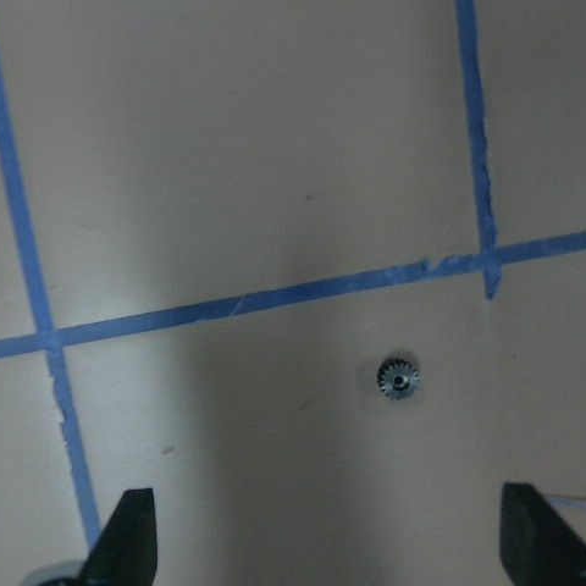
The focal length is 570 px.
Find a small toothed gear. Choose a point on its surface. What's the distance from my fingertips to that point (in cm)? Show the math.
Where the fingertips would meet: pixel (324, 498), depth ≈ 16.0 cm
Small toothed gear: pixel (397, 375), depth ≈ 31.2 cm
Ahead = object depth − fingertip depth = 31.2 − 16.0 = 15.2 cm
Right of the fingertips ≈ 5.2 cm
Down from the fingertips ≈ -1.3 cm
Distance = √(ahead² + right² + down²) = √(15.2² + 5.2² + (-1.3)²) = 16.1 cm
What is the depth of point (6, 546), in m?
0.33
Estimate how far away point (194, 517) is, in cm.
32.5
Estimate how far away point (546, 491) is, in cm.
32.8
